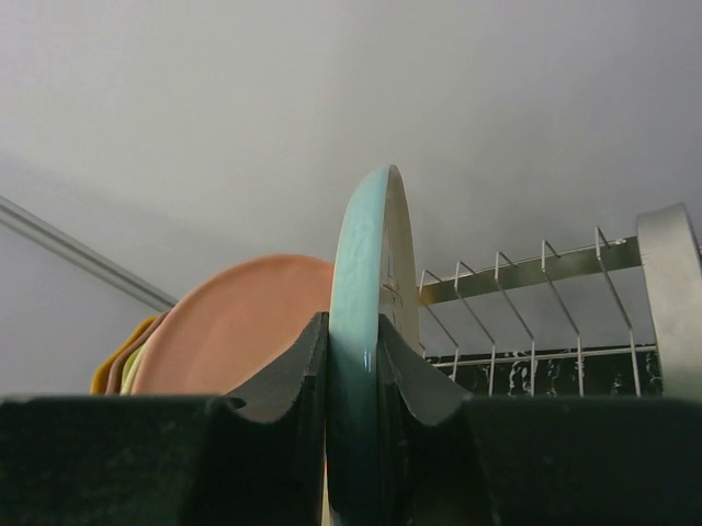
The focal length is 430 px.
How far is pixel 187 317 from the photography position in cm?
23.9

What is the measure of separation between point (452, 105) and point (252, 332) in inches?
9.01

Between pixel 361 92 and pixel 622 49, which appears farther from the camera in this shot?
pixel 361 92

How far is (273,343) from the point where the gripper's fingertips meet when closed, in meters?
0.13

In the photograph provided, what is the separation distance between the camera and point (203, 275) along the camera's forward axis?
0.72 meters

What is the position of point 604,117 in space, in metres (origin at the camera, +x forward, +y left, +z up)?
(0.311, -0.183, 0.110)

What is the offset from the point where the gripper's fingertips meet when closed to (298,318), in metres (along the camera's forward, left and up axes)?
(0.138, 0.036, -0.014)

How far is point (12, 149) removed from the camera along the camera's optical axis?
0.54 meters

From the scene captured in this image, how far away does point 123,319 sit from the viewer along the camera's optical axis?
79.2cm

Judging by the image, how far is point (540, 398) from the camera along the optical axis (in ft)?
0.11

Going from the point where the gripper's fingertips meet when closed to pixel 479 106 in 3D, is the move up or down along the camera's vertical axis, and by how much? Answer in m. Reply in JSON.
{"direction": "up", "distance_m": 0.143}

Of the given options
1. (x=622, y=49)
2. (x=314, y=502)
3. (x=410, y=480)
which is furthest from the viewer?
(x=622, y=49)

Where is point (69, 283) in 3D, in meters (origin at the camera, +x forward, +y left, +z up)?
(0.737, 0.495, -0.027)

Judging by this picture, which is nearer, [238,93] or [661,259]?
[661,259]

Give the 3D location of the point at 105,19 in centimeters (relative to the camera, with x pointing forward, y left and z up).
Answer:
(34.8, 20.5, 20.4)

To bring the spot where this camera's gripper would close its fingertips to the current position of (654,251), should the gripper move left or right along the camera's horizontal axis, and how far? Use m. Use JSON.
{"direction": "right", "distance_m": 0.132}

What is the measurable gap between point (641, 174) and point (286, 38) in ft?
0.98

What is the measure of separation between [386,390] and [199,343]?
18.5 cm

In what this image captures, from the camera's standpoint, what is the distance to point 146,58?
372mm

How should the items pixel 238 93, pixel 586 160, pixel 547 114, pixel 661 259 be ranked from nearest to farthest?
pixel 661 259 → pixel 547 114 → pixel 586 160 → pixel 238 93

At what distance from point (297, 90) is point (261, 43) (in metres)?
0.04

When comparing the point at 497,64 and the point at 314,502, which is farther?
the point at 497,64

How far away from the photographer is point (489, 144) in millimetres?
356

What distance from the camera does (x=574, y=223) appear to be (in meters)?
0.40

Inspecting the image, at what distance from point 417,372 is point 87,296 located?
0.82 meters

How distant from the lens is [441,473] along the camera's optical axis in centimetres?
4.2

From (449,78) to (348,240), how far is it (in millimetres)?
236
